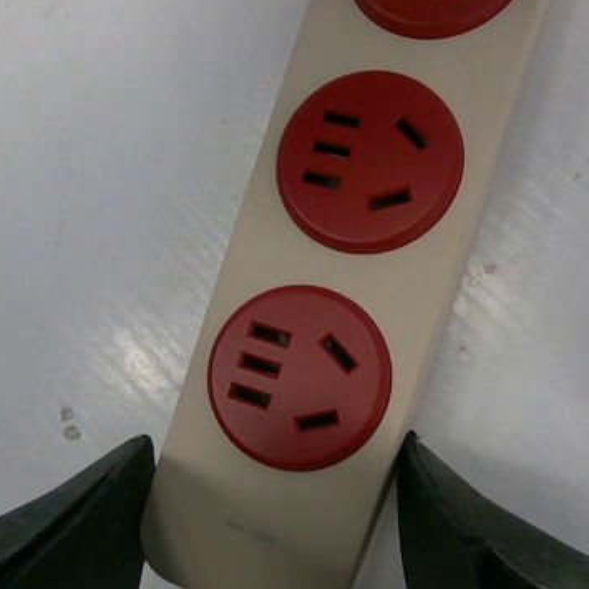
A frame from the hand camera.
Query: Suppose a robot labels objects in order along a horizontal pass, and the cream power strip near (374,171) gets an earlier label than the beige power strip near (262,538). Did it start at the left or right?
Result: right
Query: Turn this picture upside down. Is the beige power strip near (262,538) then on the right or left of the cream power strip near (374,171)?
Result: right
